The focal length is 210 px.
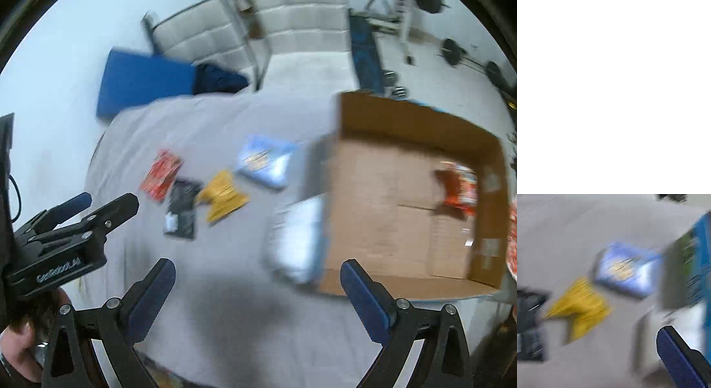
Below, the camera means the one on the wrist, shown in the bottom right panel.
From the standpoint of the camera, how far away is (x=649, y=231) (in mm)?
401

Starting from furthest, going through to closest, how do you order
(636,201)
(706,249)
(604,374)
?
(636,201)
(604,374)
(706,249)

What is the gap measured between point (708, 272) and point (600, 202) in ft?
0.81

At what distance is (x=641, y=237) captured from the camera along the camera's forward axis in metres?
0.40

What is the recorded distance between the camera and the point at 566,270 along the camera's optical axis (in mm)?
355

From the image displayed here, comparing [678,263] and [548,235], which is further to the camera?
[678,263]

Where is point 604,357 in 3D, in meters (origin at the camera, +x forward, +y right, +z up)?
(0.336, -0.012, -0.111)

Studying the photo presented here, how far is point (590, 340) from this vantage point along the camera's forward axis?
33.7cm

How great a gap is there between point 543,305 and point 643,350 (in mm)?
188

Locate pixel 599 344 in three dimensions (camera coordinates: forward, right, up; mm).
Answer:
(338, -22, -90)

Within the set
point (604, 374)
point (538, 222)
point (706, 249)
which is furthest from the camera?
point (538, 222)

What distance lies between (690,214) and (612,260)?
0.24 meters

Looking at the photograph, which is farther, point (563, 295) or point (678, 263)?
point (678, 263)

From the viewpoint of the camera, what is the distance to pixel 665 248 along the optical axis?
0.40m

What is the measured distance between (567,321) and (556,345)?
43 millimetres

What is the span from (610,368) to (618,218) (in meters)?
0.28

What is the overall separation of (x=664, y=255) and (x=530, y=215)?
0.896 feet

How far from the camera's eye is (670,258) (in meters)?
0.40

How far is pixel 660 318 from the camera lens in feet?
1.17

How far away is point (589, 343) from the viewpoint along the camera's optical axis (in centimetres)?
33.6

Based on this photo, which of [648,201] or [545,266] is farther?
[648,201]

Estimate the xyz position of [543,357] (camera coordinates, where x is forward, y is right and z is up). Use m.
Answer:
(0.314, -0.110, -0.111)

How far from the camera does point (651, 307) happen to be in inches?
14.60
